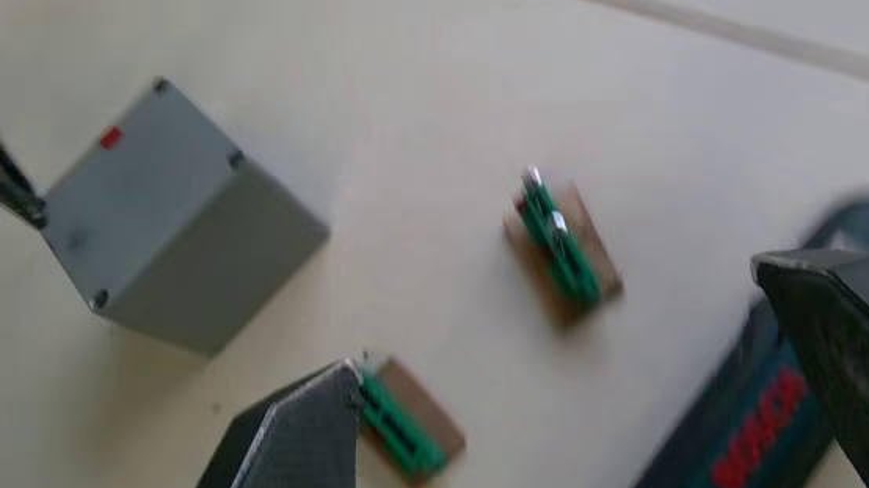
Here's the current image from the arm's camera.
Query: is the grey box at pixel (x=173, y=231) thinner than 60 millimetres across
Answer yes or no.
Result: no
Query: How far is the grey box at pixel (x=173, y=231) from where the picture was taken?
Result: roughly 202 millimetres
